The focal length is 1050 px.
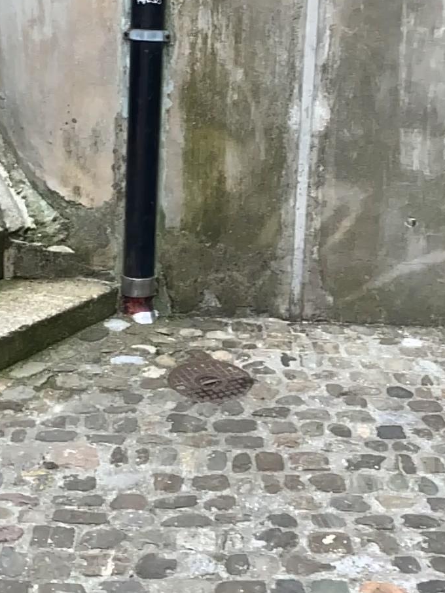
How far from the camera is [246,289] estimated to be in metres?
3.68

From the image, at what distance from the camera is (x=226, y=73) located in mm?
3496

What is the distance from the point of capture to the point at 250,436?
2959 mm

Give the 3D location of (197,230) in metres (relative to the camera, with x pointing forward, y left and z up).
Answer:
(3.63, 0.09, 0.23)

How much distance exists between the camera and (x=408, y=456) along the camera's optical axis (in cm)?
290

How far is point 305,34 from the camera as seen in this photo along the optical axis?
3.46 metres

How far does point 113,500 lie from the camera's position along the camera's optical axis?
2.66 metres

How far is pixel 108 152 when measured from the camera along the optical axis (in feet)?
11.7

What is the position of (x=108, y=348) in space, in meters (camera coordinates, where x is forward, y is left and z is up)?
(3.39, 0.36, -0.16)

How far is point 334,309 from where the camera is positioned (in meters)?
3.69

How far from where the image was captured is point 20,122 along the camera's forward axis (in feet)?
12.2

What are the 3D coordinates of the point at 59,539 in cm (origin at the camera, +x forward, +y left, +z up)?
(251, 37, -55)

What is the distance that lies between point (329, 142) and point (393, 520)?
142 centimetres
